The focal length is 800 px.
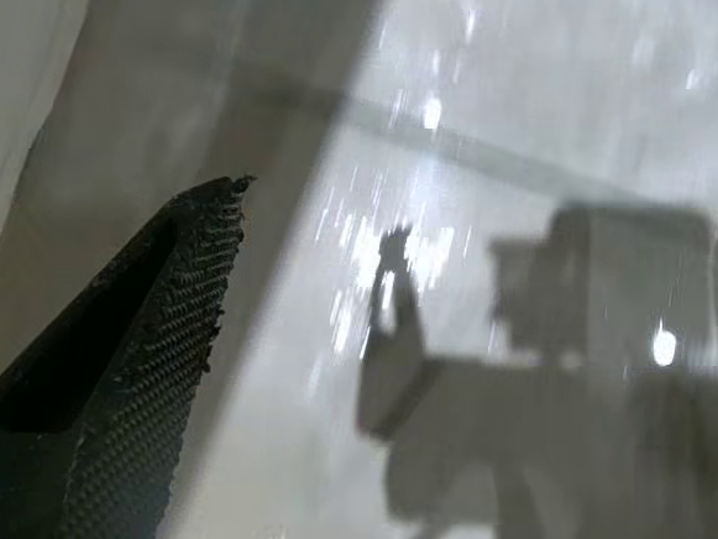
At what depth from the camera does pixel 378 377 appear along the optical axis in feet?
0.813

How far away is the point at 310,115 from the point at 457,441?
0.113m

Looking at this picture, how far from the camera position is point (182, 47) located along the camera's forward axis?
264 millimetres

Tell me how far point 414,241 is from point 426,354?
0.035 m

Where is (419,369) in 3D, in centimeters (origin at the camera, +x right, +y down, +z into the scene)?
(1.9, 3.1, 24.6)

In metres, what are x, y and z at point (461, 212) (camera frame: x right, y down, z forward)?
(0.032, -0.018, 0.248)

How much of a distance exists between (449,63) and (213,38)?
7.7cm

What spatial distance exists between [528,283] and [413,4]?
97 mm

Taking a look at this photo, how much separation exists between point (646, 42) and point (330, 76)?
10.1 centimetres

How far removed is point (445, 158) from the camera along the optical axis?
0.250m

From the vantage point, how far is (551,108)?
0.247 m

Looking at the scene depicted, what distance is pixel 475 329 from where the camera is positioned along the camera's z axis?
0.802 ft

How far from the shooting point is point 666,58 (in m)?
0.241

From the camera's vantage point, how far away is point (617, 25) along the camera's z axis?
24.5 cm

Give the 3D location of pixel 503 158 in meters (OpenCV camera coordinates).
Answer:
(0.046, -0.035, 0.247)

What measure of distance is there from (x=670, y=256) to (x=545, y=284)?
0.040 m

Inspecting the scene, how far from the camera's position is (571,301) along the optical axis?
0.242 metres

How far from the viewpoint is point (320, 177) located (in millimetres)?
256
